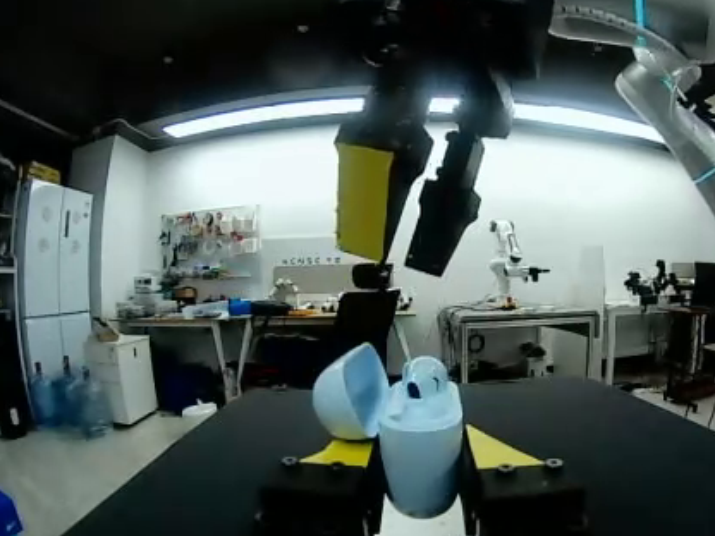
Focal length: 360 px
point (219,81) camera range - 2.933 m
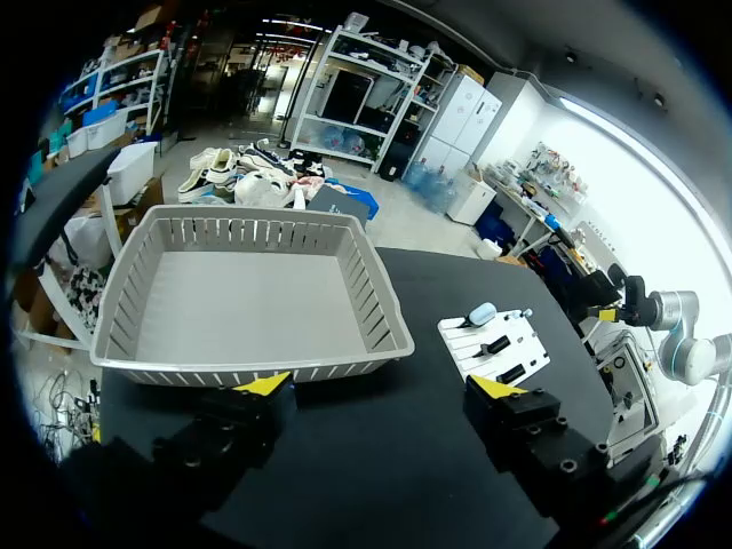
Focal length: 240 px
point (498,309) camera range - 0.519 m
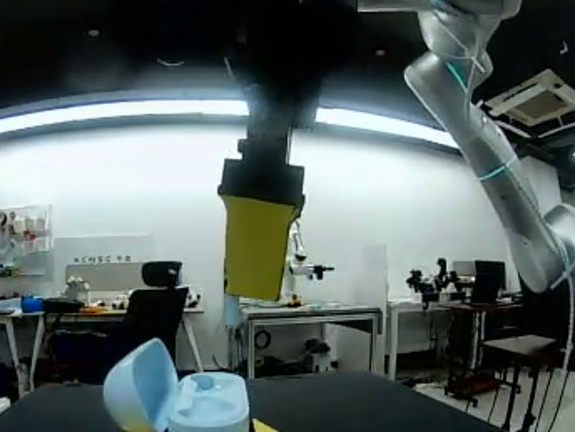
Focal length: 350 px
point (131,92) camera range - 2.770 m
